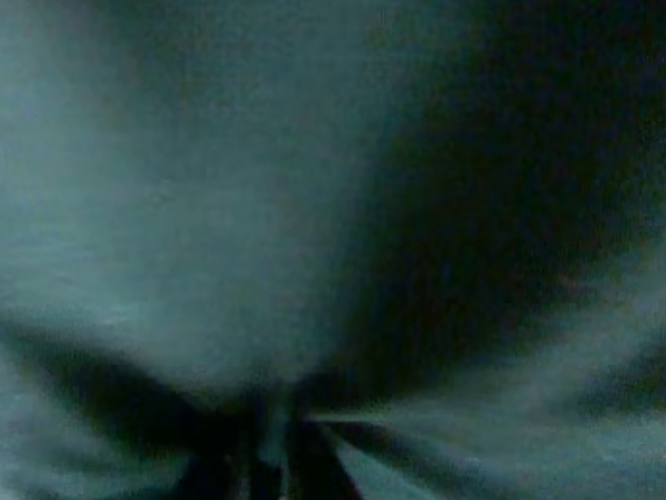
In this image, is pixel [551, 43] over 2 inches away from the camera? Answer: Yes
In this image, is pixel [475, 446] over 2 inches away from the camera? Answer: Yes
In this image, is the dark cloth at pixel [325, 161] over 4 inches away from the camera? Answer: No
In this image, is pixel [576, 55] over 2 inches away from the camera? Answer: Yes
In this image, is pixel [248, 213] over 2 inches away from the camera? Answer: Yes
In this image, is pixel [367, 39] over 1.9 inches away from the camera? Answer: Yes
